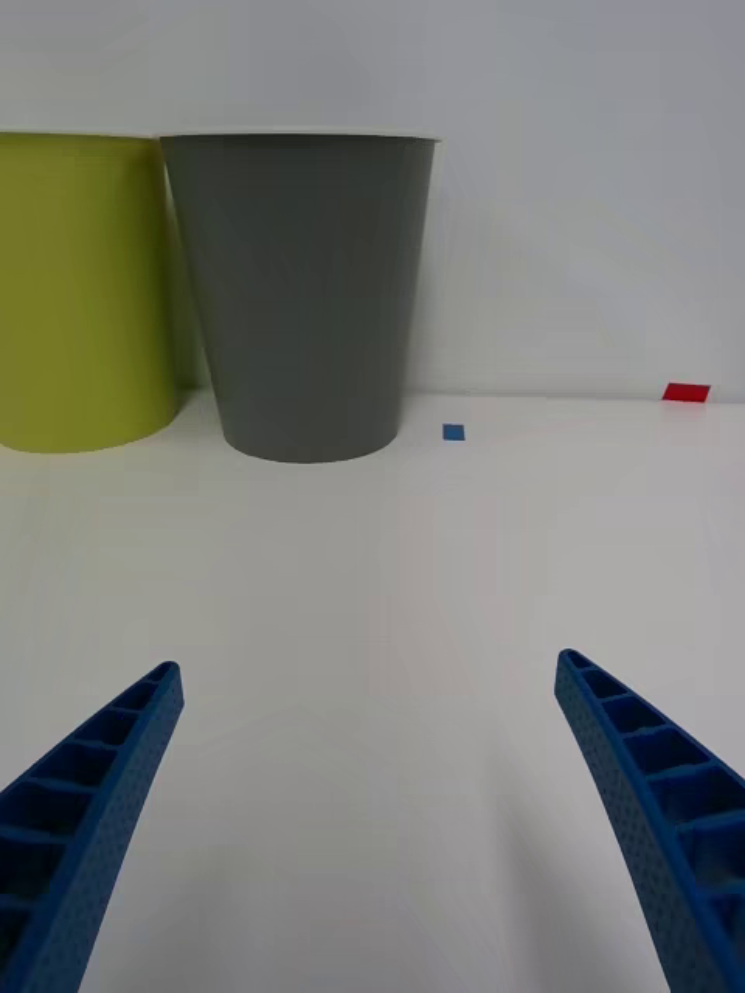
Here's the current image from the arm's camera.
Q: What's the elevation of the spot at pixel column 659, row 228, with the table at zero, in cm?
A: 16.6 cm.
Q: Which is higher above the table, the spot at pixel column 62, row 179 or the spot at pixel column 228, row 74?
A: The spot at pixel column 228, row 74.
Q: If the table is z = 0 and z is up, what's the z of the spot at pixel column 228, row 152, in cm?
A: 21.6 cm.
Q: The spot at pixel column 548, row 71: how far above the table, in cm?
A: 28.5 cm.
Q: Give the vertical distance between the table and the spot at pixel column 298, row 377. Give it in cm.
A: 7.2 cm.
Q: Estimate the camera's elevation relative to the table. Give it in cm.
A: 20.4 cm.
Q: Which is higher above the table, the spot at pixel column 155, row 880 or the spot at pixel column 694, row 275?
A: The spot at pixel column 694, row 275.
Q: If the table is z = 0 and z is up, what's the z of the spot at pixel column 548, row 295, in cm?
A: 10.3 cm.
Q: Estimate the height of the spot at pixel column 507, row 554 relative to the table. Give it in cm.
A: 0.0 cm.
